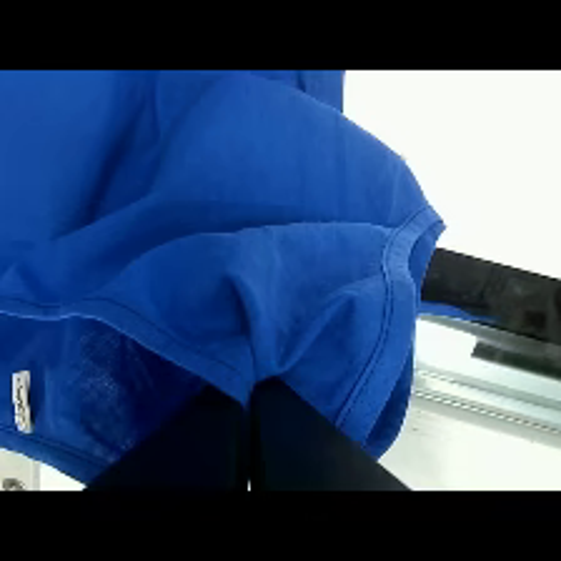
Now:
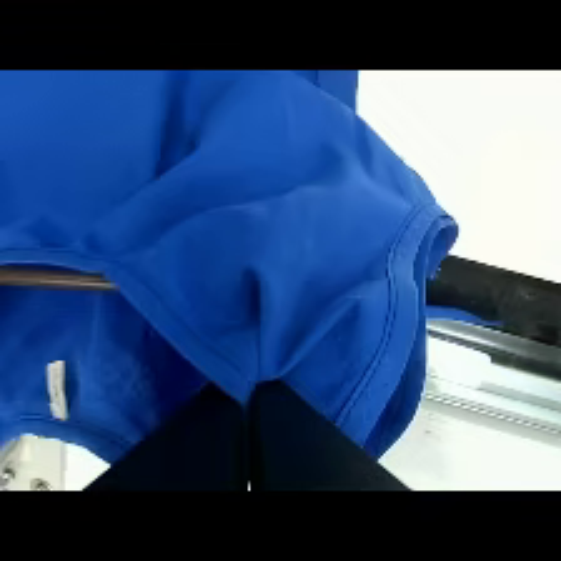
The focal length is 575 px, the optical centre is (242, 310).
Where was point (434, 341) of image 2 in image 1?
[422, 337]
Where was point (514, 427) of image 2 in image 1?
[506, 424]
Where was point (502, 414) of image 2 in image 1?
[493, 412]
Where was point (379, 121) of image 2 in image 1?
[364, 107]
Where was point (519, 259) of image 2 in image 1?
[512, 252]
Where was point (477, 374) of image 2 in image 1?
[467, 371]
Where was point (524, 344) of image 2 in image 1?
[516, 340]
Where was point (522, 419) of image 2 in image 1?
[514, 416]
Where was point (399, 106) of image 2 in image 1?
[385, 90]
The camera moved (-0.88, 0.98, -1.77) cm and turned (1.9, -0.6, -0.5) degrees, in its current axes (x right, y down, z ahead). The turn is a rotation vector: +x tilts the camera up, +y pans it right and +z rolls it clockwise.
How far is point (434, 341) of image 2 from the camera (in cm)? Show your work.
In image 1: (422, 337)
Lens distortion: small
Without the rotation = (422, 337) rotated by (-1.9, 0.6, 0.5) degrees = (429, 358)
Disparity in y = 358 - 341 = 17 px
Pixels from centre = 358 - 310 = 48 px
Depth = (focal length * move down - pixels from centre * move ahead) / disparity = (575 * 0.98 - 48 * (-1.77)) / 17 = (563.5 - (-84.96)) / 17 = 648.46 / 17 = 38.1 cm
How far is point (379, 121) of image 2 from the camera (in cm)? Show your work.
In image 1: (364, 107)
Lens distortion: small
Without the rotation = (364, 107) rotated by (-1.9, 0.6, 0.5) degrees = (371, 129)
Disparity in x = 371 - 379 = -8 px, too small to triangulate
Depth by eye ~ 31.4 cm
